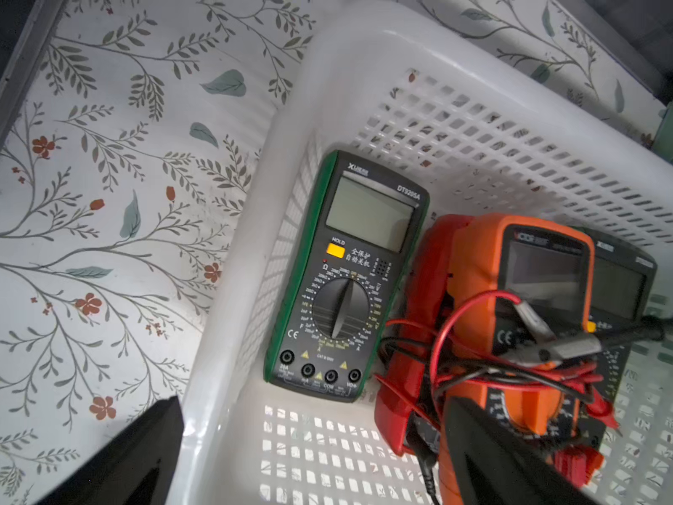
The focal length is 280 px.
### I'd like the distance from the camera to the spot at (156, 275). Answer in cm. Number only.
20.2

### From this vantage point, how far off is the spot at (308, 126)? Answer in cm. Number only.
12.8

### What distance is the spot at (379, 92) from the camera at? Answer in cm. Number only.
14.9

